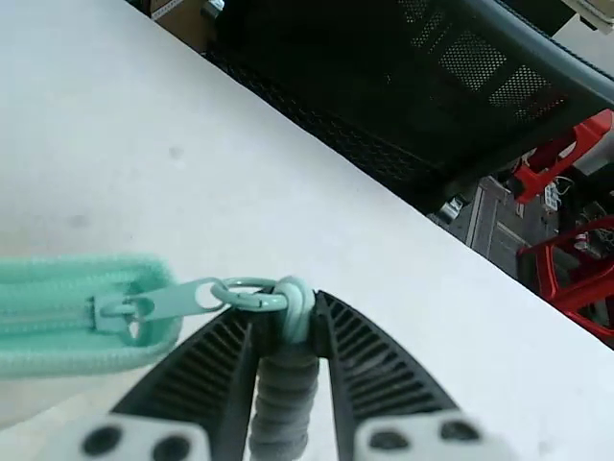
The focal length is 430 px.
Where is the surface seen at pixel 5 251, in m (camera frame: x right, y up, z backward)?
(-0.202, -0.013, -0.279)

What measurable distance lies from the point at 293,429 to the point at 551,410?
0.396 metres

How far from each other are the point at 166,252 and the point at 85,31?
22.6 centimetres

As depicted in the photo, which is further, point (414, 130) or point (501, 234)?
point (501, 234)

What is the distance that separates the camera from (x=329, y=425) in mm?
328

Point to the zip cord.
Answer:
(281, 384)

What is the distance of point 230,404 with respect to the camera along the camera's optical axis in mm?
92

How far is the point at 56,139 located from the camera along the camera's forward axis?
0.330 m

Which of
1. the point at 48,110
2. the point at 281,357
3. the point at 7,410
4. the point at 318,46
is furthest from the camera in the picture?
the point at 318,46

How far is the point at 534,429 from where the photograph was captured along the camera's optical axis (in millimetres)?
411

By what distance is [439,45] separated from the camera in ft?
1.706

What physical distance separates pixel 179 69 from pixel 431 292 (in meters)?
0.326

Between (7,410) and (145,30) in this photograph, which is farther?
(145,30)

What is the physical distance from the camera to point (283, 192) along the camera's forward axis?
402 mm

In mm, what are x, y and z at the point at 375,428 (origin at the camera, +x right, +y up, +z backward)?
(10, -36, -79)

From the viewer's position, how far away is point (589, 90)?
0.501 m

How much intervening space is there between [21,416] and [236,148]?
10.15 inches

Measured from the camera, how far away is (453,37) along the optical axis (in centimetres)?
50.7
